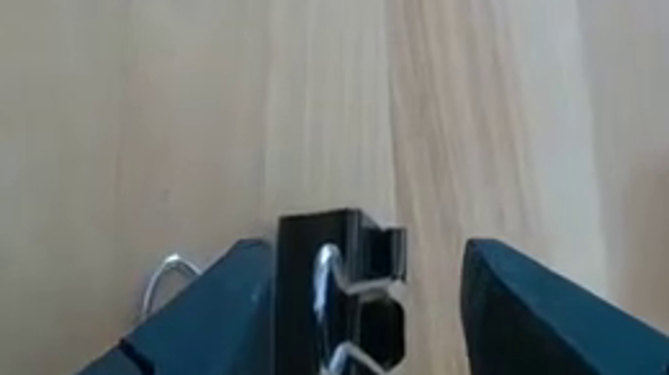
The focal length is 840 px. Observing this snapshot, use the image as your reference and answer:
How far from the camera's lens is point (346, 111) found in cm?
14.4

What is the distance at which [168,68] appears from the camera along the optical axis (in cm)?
12.9

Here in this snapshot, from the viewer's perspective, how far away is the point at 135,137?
4.89 inches

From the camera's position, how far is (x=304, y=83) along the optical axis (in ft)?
0.462

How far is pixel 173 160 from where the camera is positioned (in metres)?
0.127

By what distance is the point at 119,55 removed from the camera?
0.125 m

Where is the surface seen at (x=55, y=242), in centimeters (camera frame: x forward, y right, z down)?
(11.5, -3.9, 0.8)

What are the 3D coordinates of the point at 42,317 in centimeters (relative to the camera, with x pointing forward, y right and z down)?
(11.3, -4.0, 1.8)

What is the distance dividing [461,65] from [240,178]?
0.170ft

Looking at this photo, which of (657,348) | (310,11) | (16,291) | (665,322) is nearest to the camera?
(657,348)

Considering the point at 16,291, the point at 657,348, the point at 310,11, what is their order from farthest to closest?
the point at 310,11 → the point at 16,291 → the point at 657,348

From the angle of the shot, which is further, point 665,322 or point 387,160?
point 665,322

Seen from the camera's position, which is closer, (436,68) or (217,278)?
(217,278)

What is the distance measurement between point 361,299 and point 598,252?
0.206 ft

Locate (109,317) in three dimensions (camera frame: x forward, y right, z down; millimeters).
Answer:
(117, -32, 18)

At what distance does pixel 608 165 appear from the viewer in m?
0.172

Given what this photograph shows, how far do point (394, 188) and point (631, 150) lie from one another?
0.195 feet

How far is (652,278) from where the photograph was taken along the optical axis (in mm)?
171

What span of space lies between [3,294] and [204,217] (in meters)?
0.031

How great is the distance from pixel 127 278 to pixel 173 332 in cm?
4.7

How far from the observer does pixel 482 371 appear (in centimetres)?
8.5

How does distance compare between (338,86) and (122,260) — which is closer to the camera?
(122,260)

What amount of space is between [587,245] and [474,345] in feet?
0.277
